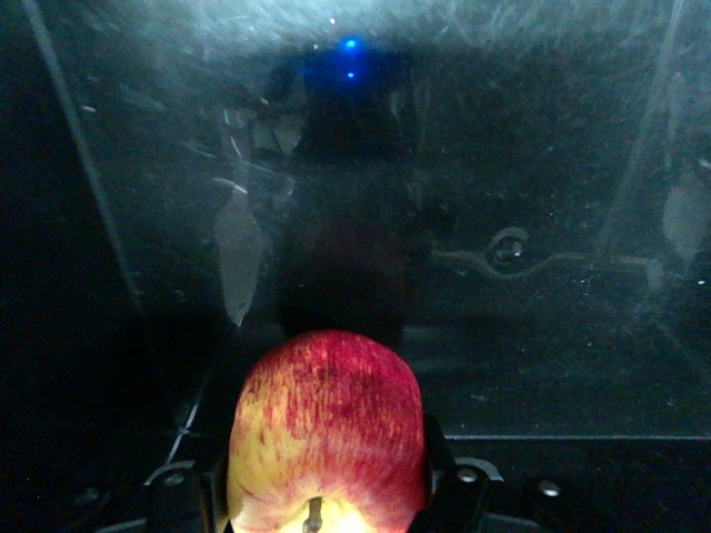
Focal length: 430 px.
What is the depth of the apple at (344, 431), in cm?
12.8
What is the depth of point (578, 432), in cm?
20.6
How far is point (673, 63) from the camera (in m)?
0.127
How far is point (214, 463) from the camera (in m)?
0.128
